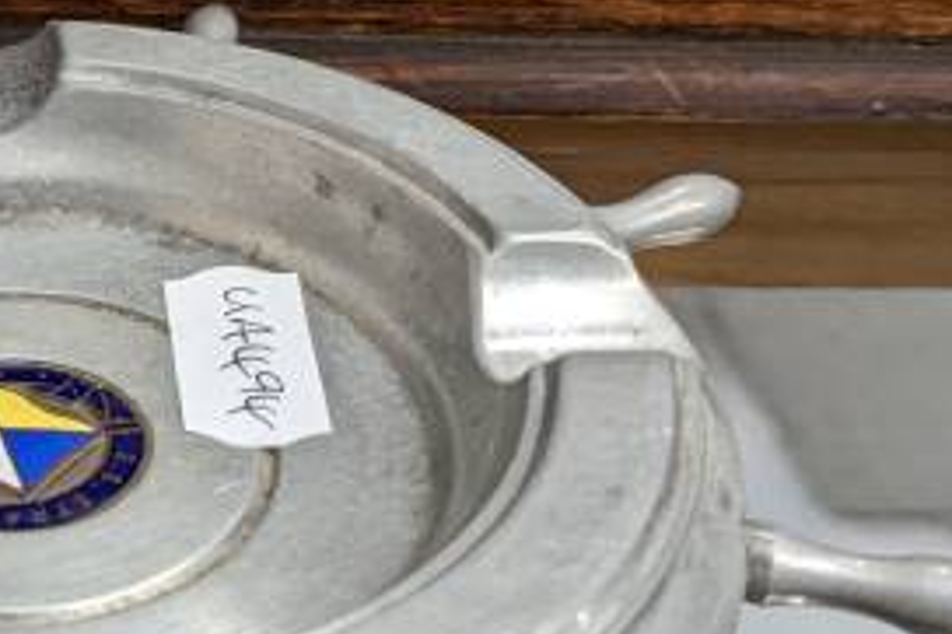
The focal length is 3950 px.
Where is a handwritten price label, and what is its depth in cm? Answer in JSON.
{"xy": [246, 359], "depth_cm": 34.7}
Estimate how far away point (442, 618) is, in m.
0.298
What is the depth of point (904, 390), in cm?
42.0
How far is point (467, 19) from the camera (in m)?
0.396
